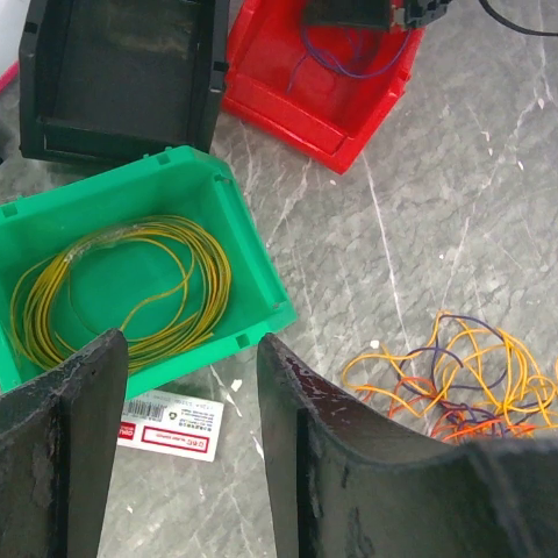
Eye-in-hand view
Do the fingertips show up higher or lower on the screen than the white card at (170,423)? higher
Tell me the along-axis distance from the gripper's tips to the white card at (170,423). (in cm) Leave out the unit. 5
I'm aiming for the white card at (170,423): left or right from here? left
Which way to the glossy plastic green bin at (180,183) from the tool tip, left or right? left
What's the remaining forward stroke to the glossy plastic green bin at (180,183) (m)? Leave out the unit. 0.17
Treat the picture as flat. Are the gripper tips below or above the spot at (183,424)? above
